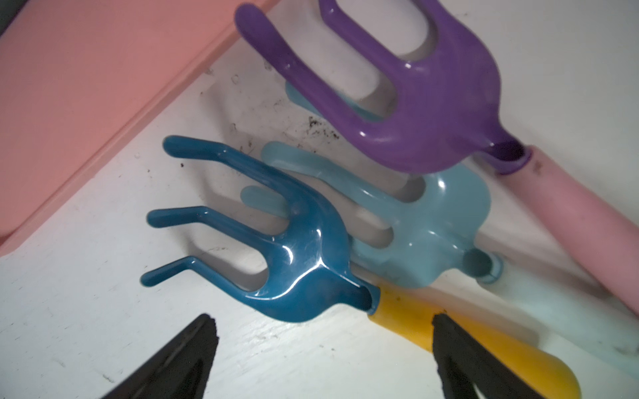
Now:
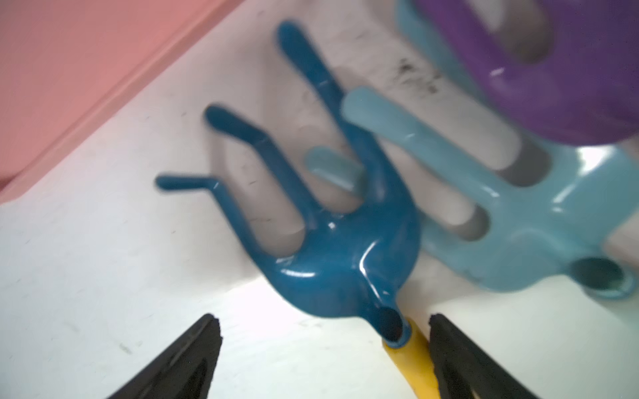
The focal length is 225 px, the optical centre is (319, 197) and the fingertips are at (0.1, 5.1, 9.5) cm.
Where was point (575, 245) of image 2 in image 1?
[457, 242]
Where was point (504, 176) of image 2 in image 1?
[396, 196]
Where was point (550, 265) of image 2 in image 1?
[443, 261]
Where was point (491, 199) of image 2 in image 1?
[390, 213]
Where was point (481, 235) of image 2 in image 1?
[389, 243]
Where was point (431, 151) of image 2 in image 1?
[340, 181]
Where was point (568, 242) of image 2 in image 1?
[451, 241]
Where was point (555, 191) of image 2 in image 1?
[432, 203]
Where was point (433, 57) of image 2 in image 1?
[322, 117]
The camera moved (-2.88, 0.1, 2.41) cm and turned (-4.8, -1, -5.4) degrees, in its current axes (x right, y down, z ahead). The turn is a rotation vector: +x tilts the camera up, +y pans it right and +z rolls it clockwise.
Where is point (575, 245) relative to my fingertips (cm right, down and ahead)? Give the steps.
In image 1: (457, 242)
Lens distortion: small
Without the rotation = (457, 242) rotated by (4.8, 1, 5.4) degrees = (456, 236)
Disparity in x = 456 − 575 = -119 px
Pixels from centre = 456 − 319 = 137 px
Depth = (focal length × move right − pixels from centre × move ahead) / disparity = (225 × (-2.88) − 137 × 2.41) / (-119) = (-648 − 330.17) / (-119) = -978.17 / (-119) = 8.2 cm
Right of the camera ≈ 9.4 cm
Down from the camera ≈ 1.6 cm
From the fingertips = (right, down, depth) − fingertips = (9.4, 1.6, 8.2) − (0.1, 5.1, 9.5) = (9.3, -3.5, -1.3) cm
If I closed now, would that point be between the fingertips? no
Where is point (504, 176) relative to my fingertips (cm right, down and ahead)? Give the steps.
In image 1: (396, 196)
Lens distortion: small
Without the rotation = (396, 196) rotated by (4.8, 1, 5.4) degrees = (401, 185)
Disparity in x = 401 − 504 = -103 px
Pixels from centre = 401 − 319 = 82 px
Depth = (focal length × move right − pixels from centre × move ahead) / disparity = (225 × (-2.88) − 82 × 2.41) / (-103) = (-648 − 197.62) / (-103) = -845.62 / (-103) = 8.2 cm
Right of the camera = (x − centre x) × depth / focal length = (504 − 319) × 8.2 / 225 = 6.7 cm
Down from the camera = (y − centre y) × depth / focal length = (176 − 197) × 8.2 / 225 = -0.8 cm
From the fingertips = (right, down, depth) − fingertips = (6.7, -0.8, 8.2) − (0.1, 5.1, 9.5) = (6.6, -5.9, -1.3) cm
If I closed now, would that point be between the fingertips? no
